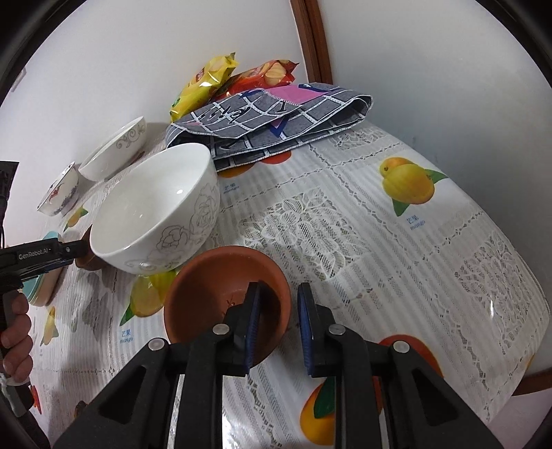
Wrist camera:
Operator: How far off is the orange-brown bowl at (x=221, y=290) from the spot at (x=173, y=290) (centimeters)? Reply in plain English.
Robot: Around 3.0 cm, point to point.
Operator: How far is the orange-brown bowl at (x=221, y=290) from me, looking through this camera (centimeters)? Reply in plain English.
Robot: It's roughly 12.3 cm from the lens.
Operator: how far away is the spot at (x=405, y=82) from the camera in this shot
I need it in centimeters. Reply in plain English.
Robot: Roughly 25.1 cm.
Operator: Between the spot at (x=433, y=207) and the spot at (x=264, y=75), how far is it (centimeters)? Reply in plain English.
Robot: Approximately 35.2 cm.
